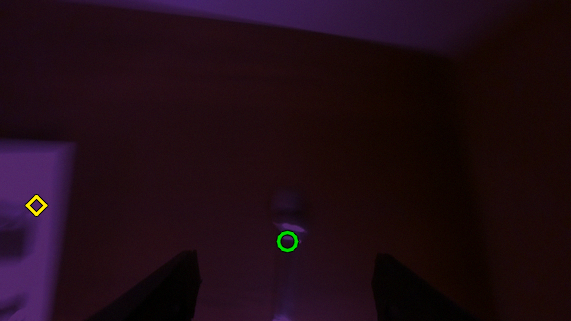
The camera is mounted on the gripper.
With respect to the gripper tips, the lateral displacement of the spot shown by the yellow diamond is twenty-five centimetres left.
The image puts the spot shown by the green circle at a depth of forty centimetres.
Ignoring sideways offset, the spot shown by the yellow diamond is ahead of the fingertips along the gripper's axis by seventeen centimetres.
